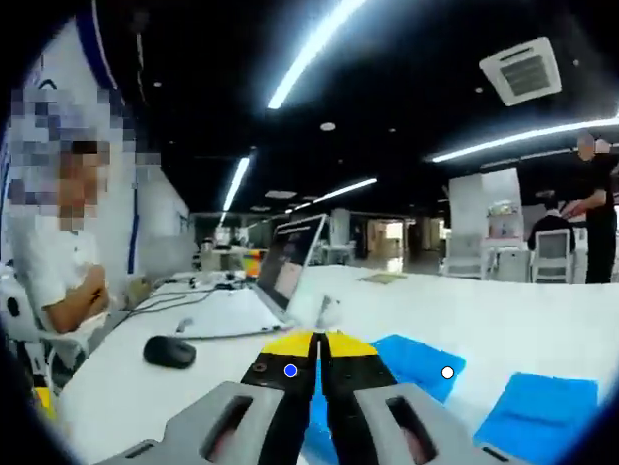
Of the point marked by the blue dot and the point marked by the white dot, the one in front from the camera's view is the point marked by the blue dot.
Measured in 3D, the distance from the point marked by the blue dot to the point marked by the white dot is 20.1 cm.
